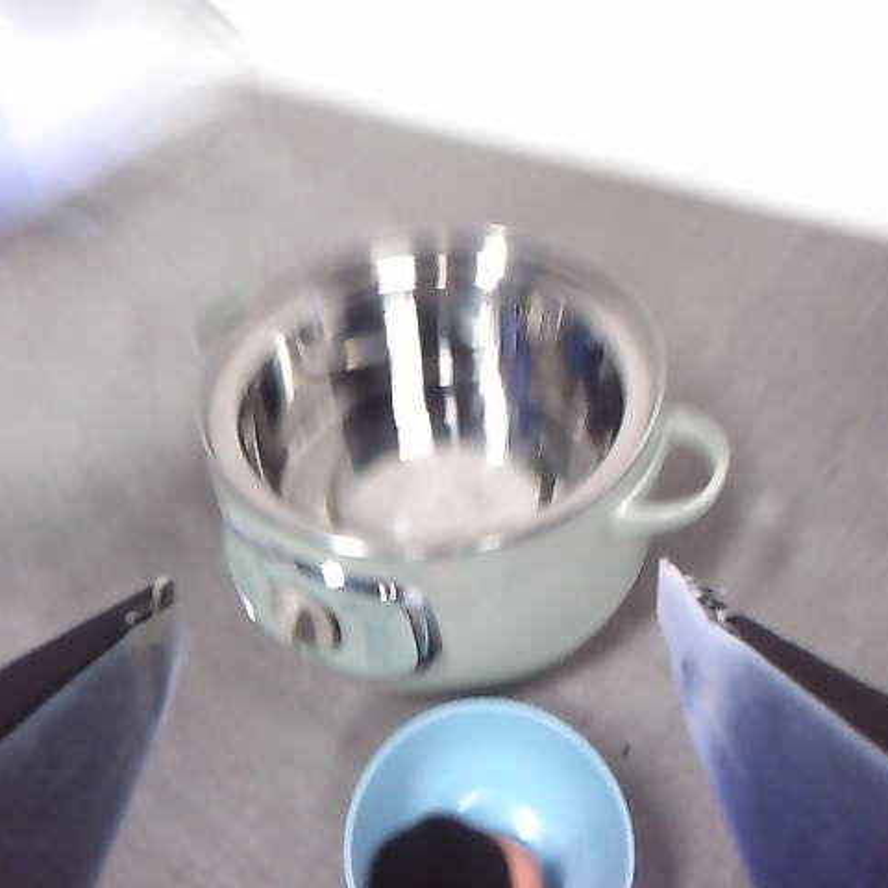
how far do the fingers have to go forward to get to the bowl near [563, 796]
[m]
0.185 meters

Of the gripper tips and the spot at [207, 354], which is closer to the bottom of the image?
the gripper tips

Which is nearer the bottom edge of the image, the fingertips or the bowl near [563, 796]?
the bowl near [563, 796]

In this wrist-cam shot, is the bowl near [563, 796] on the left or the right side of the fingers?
right

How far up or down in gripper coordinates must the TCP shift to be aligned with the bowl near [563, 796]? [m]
0.220 meters down

